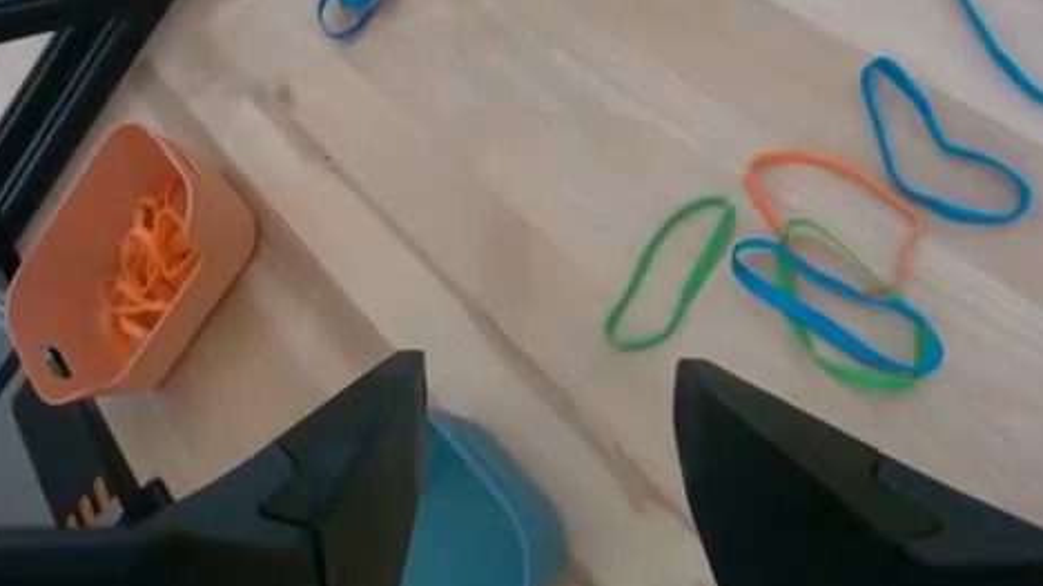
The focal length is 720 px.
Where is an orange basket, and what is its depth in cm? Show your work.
Pixel: (81, 364)
Endpoints: (42, 399), (197, 167)
Apparent size = sqrt((197 - 42)**2 + (399 - 167)**2) = 279 px
True size ~ 15.9 cm
Distance from the camera = focal length * true size / apparent size = 720 * 15.9 / 279 = 41.0 cm
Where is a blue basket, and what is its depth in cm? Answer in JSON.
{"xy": [489, 533], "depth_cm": 32.2}
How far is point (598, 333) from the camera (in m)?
0.32
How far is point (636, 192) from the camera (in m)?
0.32
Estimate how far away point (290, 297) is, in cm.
40.7
